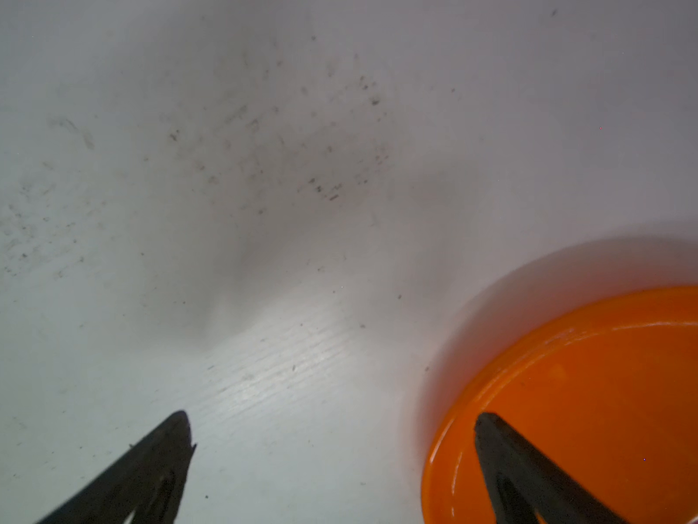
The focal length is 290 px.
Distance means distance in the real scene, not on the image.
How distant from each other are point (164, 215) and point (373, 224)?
73mm

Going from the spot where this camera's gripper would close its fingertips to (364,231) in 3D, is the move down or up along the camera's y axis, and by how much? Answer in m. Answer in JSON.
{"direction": "up", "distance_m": 0.060}

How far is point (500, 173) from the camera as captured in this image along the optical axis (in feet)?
0.326

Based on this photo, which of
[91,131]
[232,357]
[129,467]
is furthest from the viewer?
[232,357]

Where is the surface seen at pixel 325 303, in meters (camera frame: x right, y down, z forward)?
(-0.009, 0.015, 0.110)

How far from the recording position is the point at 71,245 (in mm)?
99

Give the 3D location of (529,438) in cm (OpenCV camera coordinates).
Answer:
(7.2, 6.7, 12.5)

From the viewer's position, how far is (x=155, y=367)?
0.377ft

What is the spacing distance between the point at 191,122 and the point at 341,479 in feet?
0.490

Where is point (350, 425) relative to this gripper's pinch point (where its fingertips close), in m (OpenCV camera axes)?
(0.007, 0.015, 0.031)

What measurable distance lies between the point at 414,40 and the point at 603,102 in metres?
0.060

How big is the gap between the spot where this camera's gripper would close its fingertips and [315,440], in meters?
0.041

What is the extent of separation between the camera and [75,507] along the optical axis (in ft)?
0.185

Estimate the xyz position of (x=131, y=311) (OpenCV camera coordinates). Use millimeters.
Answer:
(-85, 18, 108)

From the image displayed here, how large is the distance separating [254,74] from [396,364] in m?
0.108

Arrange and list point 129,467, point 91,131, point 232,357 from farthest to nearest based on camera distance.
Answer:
point 232,357 > point 91,131 > point 129,467

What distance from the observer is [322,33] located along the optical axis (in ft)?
0.281

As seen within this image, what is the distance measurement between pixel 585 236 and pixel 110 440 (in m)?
0.206

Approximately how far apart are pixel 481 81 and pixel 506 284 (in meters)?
0.064

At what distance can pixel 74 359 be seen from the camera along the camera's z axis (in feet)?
0.368

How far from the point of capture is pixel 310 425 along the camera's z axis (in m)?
0.126

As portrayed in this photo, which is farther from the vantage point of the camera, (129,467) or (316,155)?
(316,155)

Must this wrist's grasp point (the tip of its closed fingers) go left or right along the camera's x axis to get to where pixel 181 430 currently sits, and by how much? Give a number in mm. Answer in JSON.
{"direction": "left", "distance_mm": 46}

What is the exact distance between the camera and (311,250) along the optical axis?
104 mm

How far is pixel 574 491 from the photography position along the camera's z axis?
0.069m

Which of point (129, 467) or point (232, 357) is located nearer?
point (129, 467)

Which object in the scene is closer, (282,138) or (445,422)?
(282,138)
